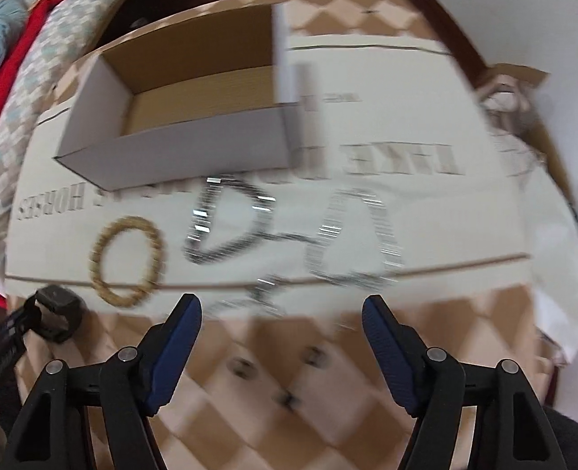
<question>Where in the image can you see an open white cardboard box?</question>
<answer>(176, 147)</answer>
<question>What's the distance between the surface at (223, 356) and the surface at (356, 190)? Give it in meters. Roughly is fine.</question>
<answer>0.15</answer>
<question>Report the depth value at the surface at (96, 191). Give it in meters. Roughly is fine.</question>
<answer>0.21</answer>
